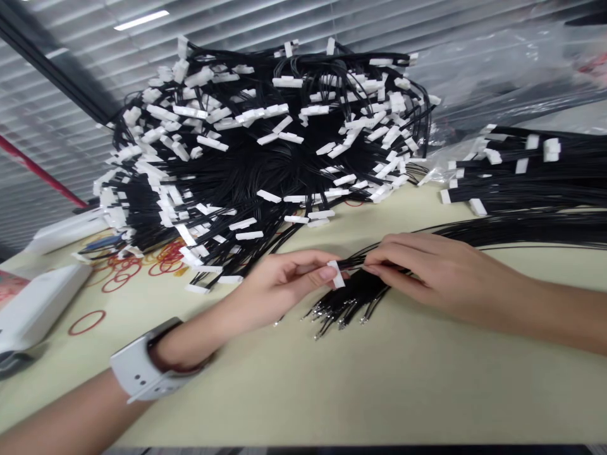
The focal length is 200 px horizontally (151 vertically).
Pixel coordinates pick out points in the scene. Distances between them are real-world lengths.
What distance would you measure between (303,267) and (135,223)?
1.151ft

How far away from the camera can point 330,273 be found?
17.0cm

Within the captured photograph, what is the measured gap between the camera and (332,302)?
18.5 centimetres

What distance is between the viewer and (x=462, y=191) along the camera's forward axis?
0.819 ft

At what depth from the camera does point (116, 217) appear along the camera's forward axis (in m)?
0.342

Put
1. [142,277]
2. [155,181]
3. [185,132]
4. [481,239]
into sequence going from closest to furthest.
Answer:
[481,239]
[155,181]
[185,132]
[142,277]

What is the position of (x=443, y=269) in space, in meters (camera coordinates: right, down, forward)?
(0.084, 0.033, 0.114)

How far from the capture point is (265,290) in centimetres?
15.3

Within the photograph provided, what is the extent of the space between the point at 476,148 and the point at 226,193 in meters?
0.350

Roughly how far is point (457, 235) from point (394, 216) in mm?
78

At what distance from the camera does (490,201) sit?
0.230 metres

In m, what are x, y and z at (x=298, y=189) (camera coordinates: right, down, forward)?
(-0.006, -0.067, 0.265)

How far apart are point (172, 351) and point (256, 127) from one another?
0.306 m

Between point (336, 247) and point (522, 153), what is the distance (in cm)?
26.3

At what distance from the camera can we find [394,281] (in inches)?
6.00

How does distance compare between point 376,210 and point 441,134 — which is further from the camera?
point 441,134

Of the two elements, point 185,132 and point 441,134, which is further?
point 441,134

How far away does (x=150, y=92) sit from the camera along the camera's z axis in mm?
208

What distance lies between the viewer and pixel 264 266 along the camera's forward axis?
0.541ft

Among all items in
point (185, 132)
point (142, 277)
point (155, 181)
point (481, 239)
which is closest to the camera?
point (481, 239)

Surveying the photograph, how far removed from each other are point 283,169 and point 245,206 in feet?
0.283

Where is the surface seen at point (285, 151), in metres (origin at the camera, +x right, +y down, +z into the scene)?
(-0.025, -0.141, 0.278)
